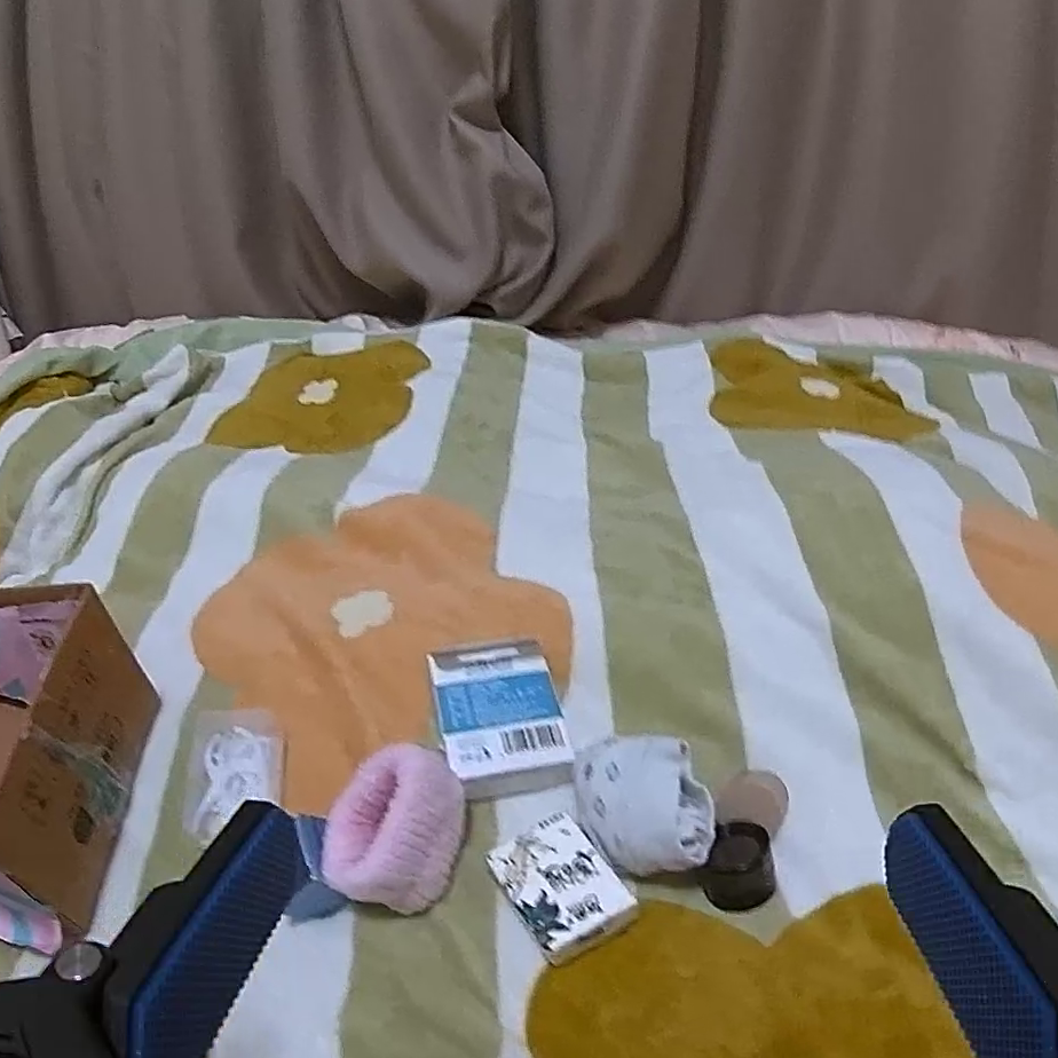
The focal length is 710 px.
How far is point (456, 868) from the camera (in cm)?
32.6
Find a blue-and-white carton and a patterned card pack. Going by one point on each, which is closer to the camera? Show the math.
Blue-and-white carton: at (498, 716), depth ~ 36.9 cm
Patterned card pack: at (566, 886), depth ~ 30.0 cm
Comparison: 30.0 < 36.9
Answer: patterned card pack
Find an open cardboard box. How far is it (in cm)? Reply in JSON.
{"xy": [48, 747], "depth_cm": 27.0}
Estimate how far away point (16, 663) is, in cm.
34.5
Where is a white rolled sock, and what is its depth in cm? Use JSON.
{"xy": [644, 803], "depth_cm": 31.1}
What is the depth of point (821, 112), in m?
0.783
